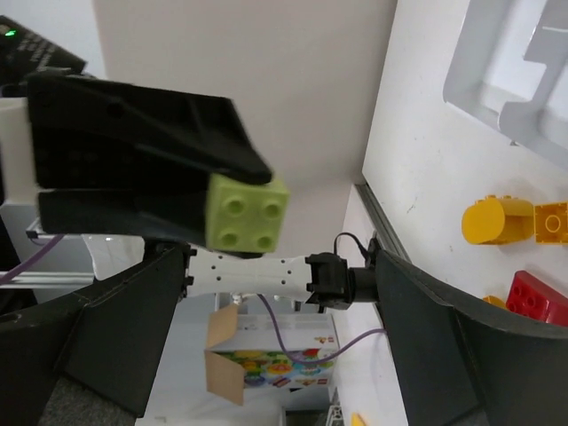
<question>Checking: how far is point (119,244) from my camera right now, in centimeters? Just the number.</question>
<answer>41.3</answer>
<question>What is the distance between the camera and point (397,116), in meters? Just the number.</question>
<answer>0.614</answer>
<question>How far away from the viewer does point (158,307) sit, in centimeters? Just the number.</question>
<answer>12.1</answer>
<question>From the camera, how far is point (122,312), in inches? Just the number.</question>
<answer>3.8</answer>
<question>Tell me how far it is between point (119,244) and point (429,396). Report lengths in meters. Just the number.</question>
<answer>0.403</answer>
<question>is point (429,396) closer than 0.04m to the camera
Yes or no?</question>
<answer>No.</answer>
